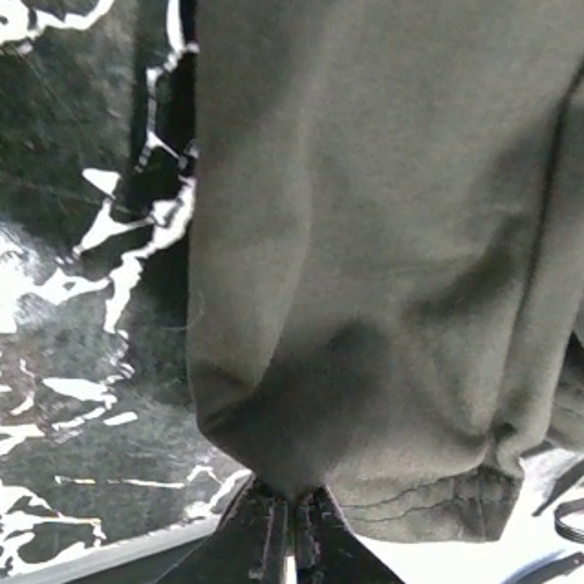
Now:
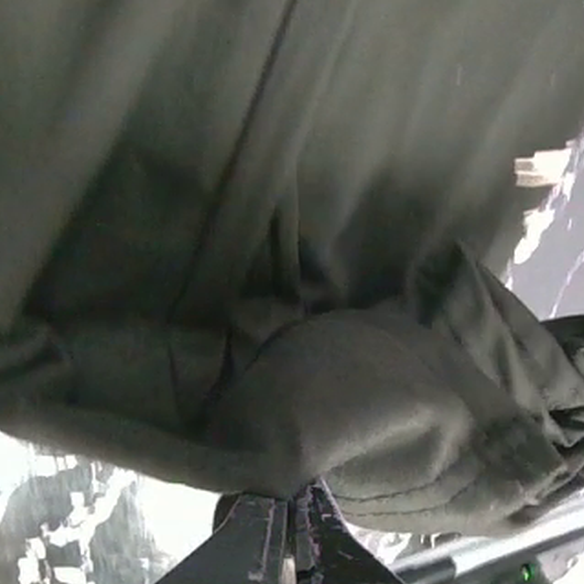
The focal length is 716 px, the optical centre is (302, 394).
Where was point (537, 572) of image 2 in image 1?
out of view
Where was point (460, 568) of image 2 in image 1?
out of view
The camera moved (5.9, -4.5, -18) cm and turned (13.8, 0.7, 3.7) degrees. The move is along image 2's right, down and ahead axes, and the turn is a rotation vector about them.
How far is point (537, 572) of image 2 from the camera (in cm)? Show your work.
Same point in image 1: out of view, so can't triangulate
Depth ≈ 57.7 cm
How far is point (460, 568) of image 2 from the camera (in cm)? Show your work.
Same point in image 1: out of view, so can't triangulate
Depth ≈ 53.1 cm
